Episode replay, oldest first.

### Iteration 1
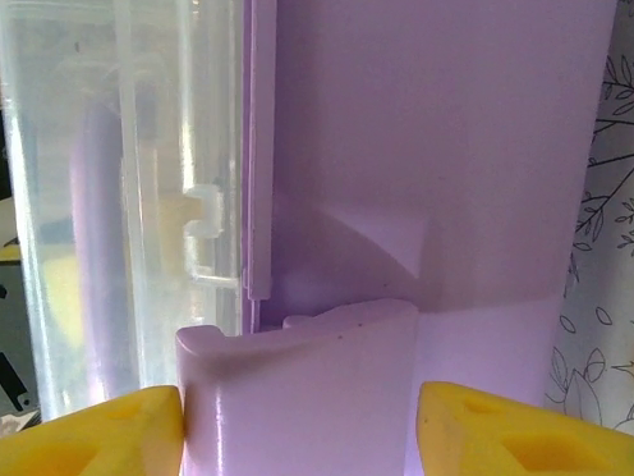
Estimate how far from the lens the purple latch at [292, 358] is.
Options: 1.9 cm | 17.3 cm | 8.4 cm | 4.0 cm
8.4 cm

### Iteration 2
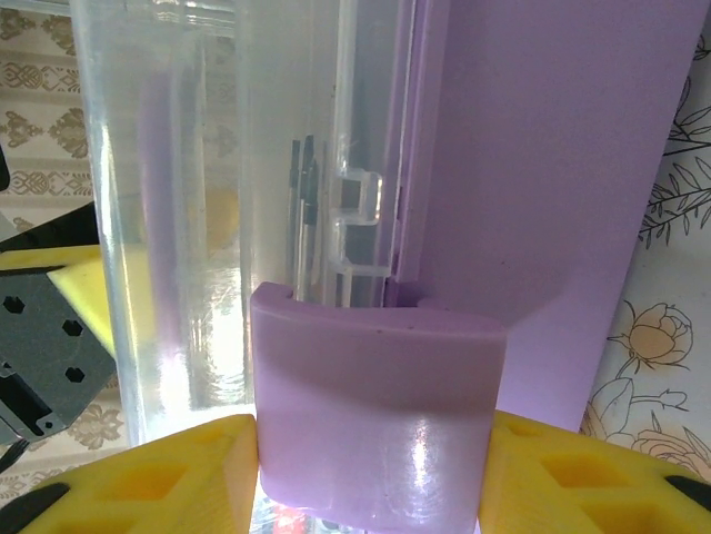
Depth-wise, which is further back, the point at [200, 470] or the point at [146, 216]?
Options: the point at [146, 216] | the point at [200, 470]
the point at [146, 216]
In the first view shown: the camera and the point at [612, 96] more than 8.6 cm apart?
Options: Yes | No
Yes
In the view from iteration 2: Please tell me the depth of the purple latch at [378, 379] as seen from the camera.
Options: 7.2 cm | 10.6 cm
7.2 cm
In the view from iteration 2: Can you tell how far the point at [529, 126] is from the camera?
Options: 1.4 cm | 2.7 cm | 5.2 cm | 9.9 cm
9.9 cm
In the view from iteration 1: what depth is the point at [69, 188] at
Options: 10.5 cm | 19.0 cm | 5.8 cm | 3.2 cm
10.5 cm
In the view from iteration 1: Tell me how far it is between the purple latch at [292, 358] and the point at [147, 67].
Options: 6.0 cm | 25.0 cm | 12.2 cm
6.0 cm
